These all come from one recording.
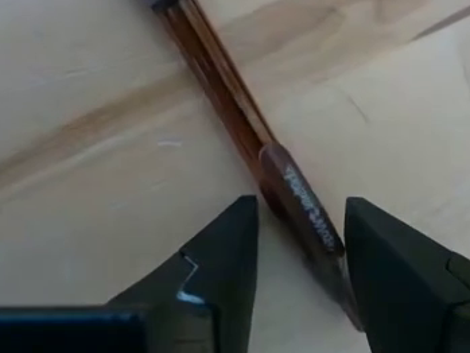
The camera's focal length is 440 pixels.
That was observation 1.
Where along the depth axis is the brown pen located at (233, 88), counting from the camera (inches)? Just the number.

4.1

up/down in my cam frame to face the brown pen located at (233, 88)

up

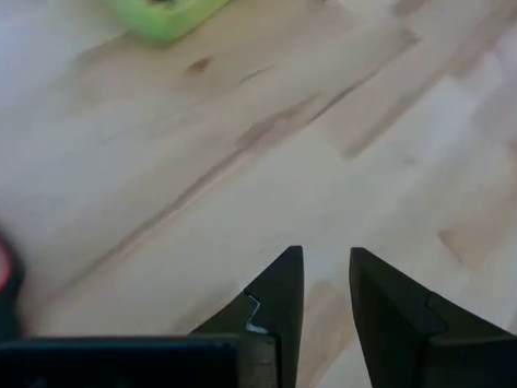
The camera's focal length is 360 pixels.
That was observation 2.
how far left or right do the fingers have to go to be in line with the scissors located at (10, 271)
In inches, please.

left: 6.2

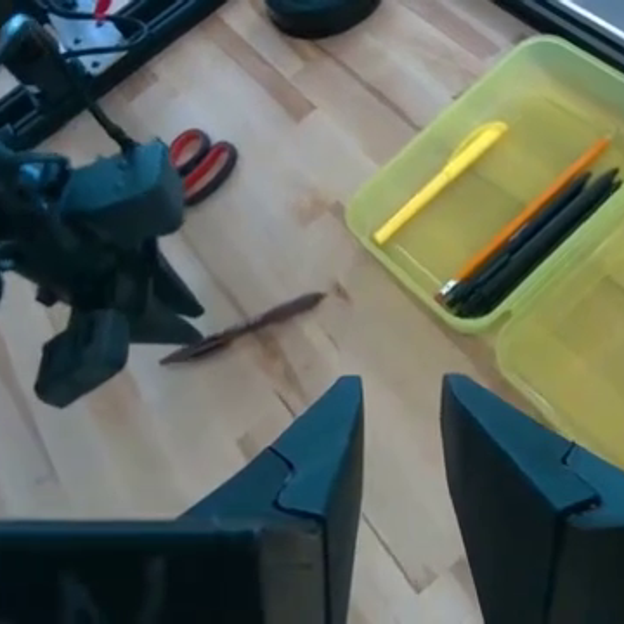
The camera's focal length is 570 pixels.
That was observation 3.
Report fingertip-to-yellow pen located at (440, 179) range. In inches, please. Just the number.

13.7

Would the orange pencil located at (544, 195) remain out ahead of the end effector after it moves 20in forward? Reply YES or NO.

NO

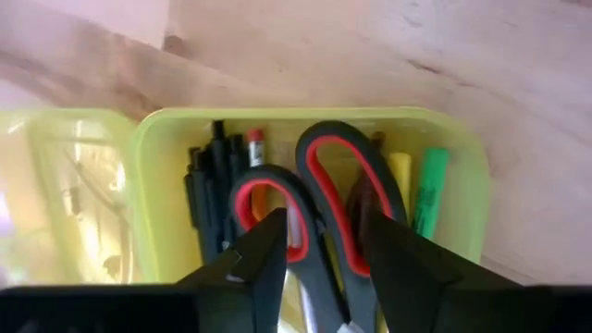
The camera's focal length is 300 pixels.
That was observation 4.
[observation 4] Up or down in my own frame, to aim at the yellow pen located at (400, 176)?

up

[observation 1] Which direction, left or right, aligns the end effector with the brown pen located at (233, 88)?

left

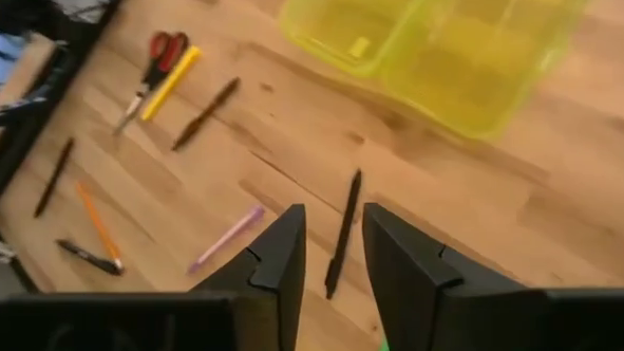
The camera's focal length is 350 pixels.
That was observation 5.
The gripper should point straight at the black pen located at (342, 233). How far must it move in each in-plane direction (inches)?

right: 1.1, down: 6.0

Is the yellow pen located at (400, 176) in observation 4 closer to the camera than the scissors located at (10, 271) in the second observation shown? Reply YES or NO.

YES

